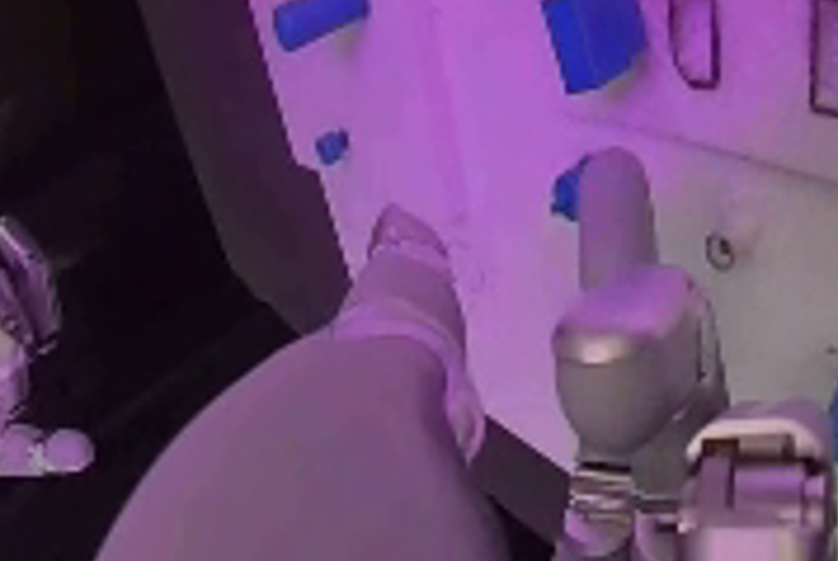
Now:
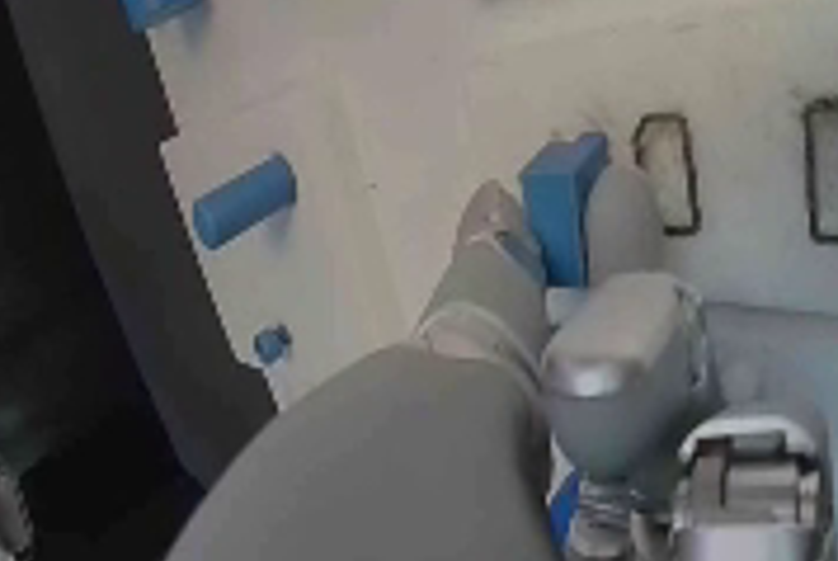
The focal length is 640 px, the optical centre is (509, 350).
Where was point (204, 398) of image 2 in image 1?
[259, 196]
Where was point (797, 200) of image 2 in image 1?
[801, 72]
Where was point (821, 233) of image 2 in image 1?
[819, 105]
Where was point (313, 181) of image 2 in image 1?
out of view
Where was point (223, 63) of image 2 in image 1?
out of view
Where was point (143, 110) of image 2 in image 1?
out of view
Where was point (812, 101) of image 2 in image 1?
out of view
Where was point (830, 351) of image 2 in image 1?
[822, 211]
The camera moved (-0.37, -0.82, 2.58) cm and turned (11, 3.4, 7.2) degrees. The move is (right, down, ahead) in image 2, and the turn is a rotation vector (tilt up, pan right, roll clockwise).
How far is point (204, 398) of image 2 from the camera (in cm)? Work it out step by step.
Same point in image 1: (259, 196)
Lens distortion: too large to triangulate
Estimated depth ≈ 44.4 cm
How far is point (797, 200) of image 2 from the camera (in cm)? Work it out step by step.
Same point in image 1: (801, 72)
Lens distortion: too large to triangulate
Estimated depth ≈ 11.8 cm
